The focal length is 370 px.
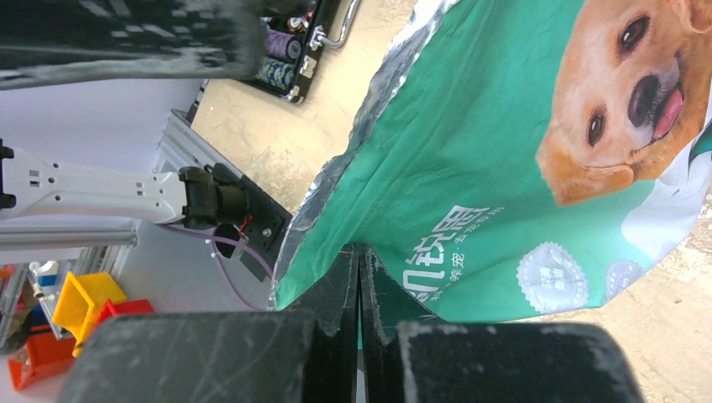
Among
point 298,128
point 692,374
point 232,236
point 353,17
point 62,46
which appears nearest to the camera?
point 62,46

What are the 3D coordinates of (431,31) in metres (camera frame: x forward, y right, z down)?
(0.106, 0.020, -0.051)

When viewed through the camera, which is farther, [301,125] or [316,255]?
[301,125]

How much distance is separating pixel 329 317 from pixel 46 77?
7.0 cm

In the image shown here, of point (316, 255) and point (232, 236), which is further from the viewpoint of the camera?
point (232, 236)

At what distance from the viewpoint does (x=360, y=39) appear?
54.2 centimetres

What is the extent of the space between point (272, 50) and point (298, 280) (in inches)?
20.77

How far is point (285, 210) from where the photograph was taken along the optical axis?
0.604 metres

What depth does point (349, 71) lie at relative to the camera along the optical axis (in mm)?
550

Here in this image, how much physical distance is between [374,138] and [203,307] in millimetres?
690

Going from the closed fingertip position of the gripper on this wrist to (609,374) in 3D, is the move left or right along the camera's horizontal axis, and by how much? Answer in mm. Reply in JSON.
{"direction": "right", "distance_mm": 24}

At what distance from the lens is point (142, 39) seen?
60mm

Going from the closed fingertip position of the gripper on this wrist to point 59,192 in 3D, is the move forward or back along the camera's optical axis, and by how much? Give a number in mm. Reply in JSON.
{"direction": "forward", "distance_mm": 220}

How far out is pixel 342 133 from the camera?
1.812 feet

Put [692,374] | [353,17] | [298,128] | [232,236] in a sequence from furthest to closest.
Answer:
[232,236], [298,128], [353,17], [692,374]

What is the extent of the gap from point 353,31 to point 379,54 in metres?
0.062

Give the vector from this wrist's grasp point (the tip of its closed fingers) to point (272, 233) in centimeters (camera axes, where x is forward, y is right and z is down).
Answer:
(45.2, -14.7, 1.9)

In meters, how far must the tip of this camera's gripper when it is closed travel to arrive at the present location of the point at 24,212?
0.375

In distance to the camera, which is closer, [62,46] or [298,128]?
[62,46]

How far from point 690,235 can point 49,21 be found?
0.465 m

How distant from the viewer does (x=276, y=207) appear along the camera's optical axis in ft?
1.993

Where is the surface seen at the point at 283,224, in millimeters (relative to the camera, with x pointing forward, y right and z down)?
(596, -130, 29)

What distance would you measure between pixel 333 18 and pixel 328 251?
20.55 inches

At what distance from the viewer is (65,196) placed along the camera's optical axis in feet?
1.221

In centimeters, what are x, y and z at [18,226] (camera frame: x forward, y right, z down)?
(65.0, -62.2, 3.5)

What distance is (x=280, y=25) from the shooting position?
1.958ft

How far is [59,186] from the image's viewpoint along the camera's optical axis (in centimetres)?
36.9
